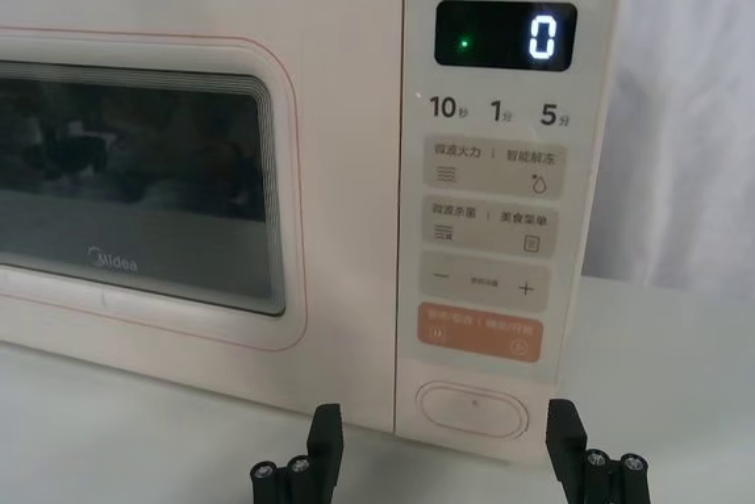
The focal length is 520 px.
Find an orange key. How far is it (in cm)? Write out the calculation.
Position in the image: (480, 330)
Edge pixels: (419, 321), (541, 342)
Size in pixels = sqrt((541 - 419)^2 + (342 - 321)^2) = 124 px
Actual size: about 5.8 cm
Depth = focal length * actual size / size in pixels = 520 * 5.8 / 124 = 24.3 cm
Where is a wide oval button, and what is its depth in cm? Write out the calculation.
Position in the image: (472, 411)
Edge pixels: (417, 398), (528, 422)
Size in pixels = sqrt((528 - 417)^2 + (422 - 398)^2) = 114 px
Actual size: about 5.7 cm
Depth = focal length * actual size / size in pixels = 520 * 5.7 / 114 = 26.0 cm
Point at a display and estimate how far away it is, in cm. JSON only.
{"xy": [533, 37], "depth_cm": 19.4}
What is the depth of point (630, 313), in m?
0.451
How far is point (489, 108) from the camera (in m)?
0.207
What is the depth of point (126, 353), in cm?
32.2
